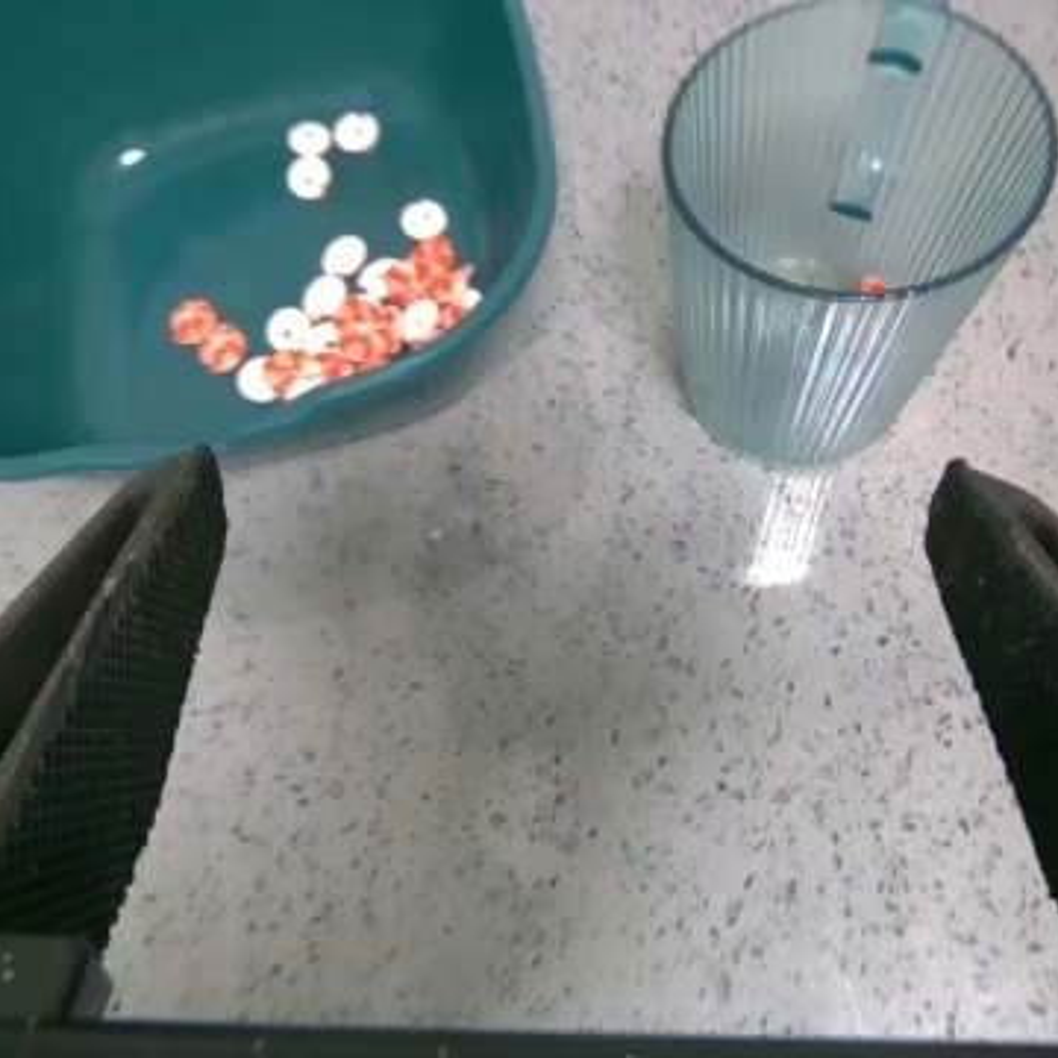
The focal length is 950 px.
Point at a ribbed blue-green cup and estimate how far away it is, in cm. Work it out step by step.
Pixel: (806, 351)
Edges: (672, 109), (964, 312)
Size in the image = √((964 - 672)² + (312 - 109)²) = 356 px
True size ≈ 8.1 cm
Depth = focal length × true size / size in the image = 950 × 8.1 / 356 = 21.6 cm
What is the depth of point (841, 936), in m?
0.251
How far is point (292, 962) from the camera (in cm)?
27.2
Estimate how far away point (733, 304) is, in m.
0.219
